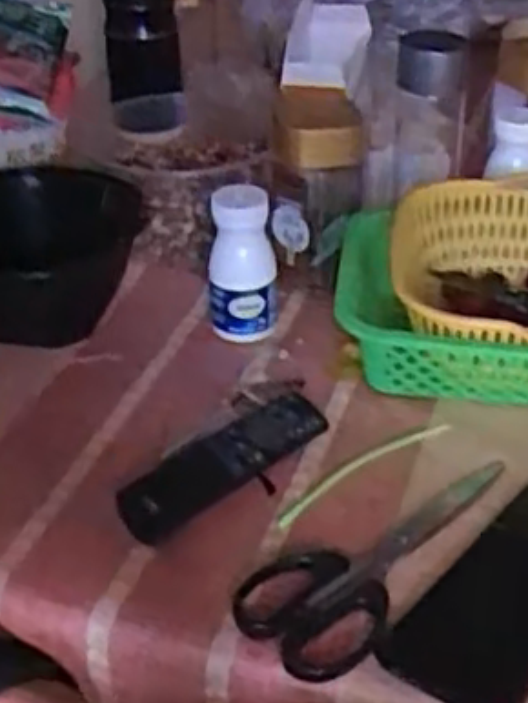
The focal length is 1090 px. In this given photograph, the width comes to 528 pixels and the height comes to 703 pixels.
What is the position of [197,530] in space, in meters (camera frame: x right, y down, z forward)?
(-0.037, 0.100, 0.634)

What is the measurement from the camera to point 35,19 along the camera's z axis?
0.921 meters

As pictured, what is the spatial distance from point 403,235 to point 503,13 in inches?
18.99

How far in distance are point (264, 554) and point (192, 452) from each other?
85 mm

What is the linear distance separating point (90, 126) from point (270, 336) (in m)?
0.406

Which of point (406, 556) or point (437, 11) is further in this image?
point (437, 11)

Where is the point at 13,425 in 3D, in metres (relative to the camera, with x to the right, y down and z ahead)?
(-0.160, 0.046, 0.723)

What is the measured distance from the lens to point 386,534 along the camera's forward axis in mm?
637

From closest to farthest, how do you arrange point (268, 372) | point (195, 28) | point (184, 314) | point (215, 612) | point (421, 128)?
point (215, 612), point (268, 372), point (184, 314), point (421, 128), point (195, 28)

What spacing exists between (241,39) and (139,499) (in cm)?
67.7

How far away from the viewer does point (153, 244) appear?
2.881 feet

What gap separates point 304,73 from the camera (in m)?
0.860

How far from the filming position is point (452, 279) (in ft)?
2.676

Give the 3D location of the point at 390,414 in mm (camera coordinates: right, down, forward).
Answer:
(84, 41, 731)

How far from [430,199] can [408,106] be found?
0.497 feet

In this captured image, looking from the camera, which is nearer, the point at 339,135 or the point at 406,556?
the point at 406,556

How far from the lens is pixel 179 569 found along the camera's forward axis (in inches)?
24.27

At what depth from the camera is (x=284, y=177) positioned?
0.820 m

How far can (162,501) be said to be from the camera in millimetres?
641

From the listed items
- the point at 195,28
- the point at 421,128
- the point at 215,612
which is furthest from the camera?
the point at 195,28

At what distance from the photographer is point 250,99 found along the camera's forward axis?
99.7 centimetres

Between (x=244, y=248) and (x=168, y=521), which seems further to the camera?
(x=244, y=248)

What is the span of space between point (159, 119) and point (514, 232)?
38.9 cm
